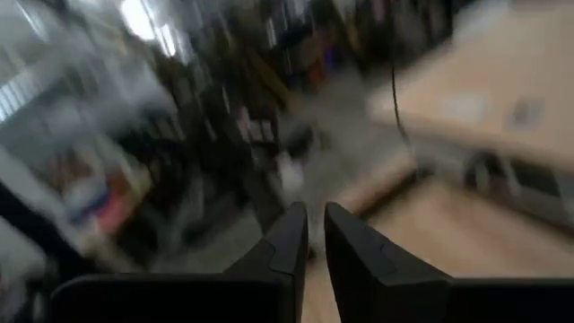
Q: Out of the surface at (527, 83) and the surface at (49, 29), which is closer in?
A: the surface at (527, 83)
Q: Out of the surface at (69, 178) and the surface at (82, 74), which is closer in?
A: the surface at (69, 178)
Q: Out of the surface at (434, 304) and the surface at (32, 64), which is closer in?
A: the surface at (434, 304)
Q: So how far is the surface at (82, 74) from the surface at (49, 29), in m?
A: 0.46 meters
